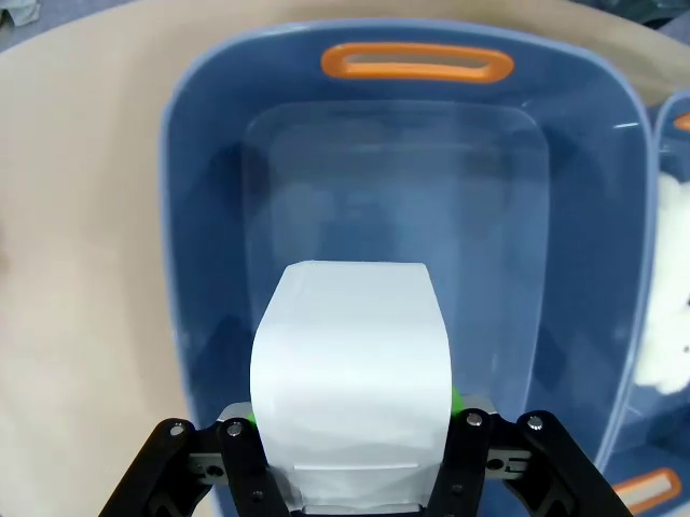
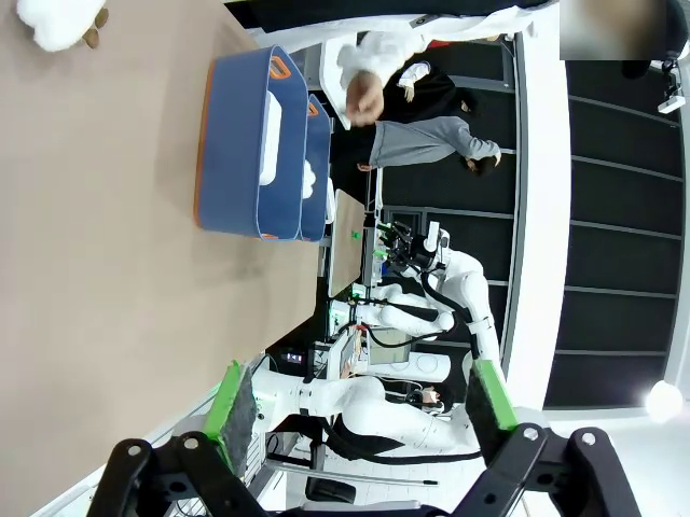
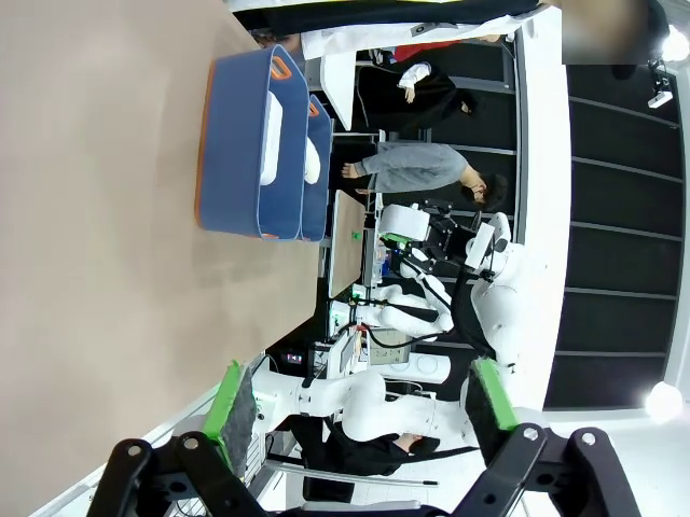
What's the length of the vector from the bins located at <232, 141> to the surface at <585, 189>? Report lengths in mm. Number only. 4569
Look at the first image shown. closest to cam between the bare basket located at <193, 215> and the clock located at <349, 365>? clock
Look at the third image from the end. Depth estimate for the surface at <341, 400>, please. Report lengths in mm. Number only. 92
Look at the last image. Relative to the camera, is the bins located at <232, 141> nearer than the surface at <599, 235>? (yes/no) Yes
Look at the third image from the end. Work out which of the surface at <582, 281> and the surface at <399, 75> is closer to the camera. surface at <399, 75>
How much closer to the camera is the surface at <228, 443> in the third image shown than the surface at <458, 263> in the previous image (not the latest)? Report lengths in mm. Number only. 936
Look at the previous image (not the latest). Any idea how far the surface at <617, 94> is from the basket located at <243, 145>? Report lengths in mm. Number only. 5277
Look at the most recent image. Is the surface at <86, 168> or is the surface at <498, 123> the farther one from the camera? surface at <498, 123>
